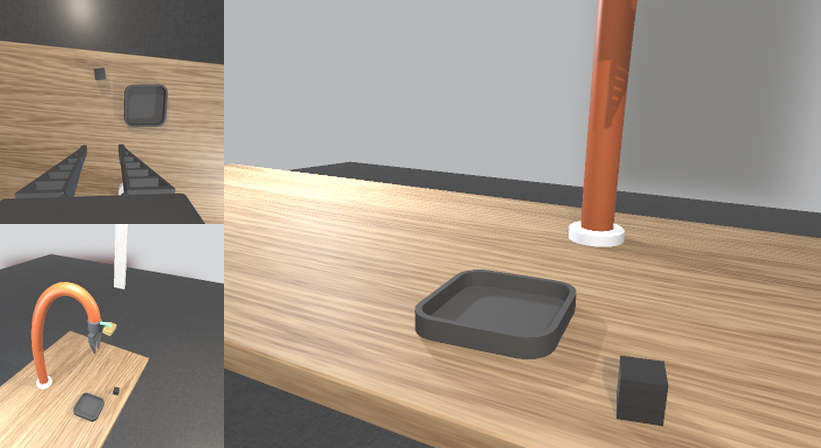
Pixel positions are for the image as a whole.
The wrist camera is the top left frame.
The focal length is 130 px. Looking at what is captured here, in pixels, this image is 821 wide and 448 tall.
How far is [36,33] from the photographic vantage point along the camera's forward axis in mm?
1012

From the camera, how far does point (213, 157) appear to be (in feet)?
1.625

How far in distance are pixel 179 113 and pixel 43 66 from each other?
476 mm

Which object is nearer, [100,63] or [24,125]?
[100,63]

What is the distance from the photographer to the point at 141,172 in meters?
0.103

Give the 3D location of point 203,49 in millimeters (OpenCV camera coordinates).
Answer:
(720, -495, 1051)

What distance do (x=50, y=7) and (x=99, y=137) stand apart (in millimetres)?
1070

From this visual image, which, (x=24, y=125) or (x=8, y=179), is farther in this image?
(x=8, y=179)

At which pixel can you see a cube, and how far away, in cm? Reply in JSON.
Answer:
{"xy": [99, 74], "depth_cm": 40.2}

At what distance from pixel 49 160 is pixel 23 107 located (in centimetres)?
20.5

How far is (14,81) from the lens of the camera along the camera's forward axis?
43.3 centimetres

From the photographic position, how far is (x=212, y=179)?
0.514 m

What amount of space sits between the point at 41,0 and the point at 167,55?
102.0 cm

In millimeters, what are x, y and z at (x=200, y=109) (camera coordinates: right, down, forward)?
(307, -10, 460)

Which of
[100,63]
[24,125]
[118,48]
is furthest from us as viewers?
[118,48]

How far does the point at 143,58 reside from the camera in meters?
0.426

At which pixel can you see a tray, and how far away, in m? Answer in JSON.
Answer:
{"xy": [145, 105], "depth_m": 0.452}

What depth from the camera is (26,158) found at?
484 millimetres

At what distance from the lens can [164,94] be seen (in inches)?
17.44
